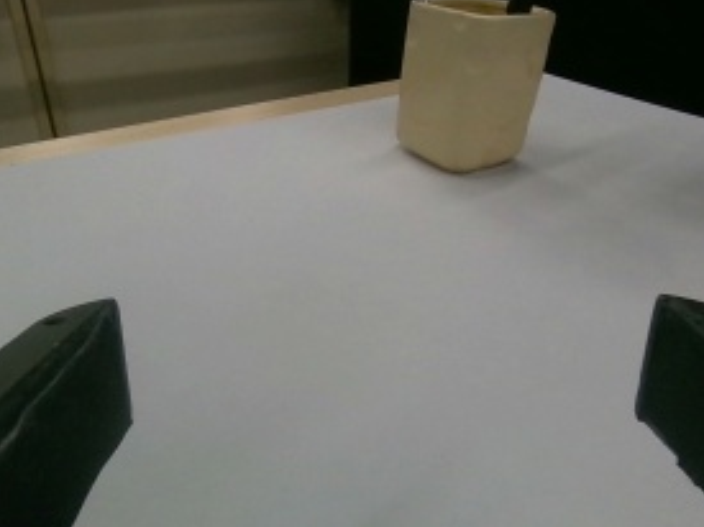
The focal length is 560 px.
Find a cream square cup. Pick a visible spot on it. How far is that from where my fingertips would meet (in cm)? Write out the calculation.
Where the fingertips would meet: pixel (375, 321), depth ≈ 11.4 cm
Cream square cup: pixel (477, 47), depth ≈ 35.8 cm
Ahead = object depth - fingertip depth = 35.8 - 11.4 = 24.4 cm
Right of the fingertips ≈ 8.7 cm
Down from the fingertips ≈ -16.1 cm
Distance = √(ahead² + right² + down²) = √(24.4² + 8.7² + (-16.1)²) = 30.5 cm
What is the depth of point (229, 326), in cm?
25.6
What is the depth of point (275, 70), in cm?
173.4
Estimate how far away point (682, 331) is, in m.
0.08
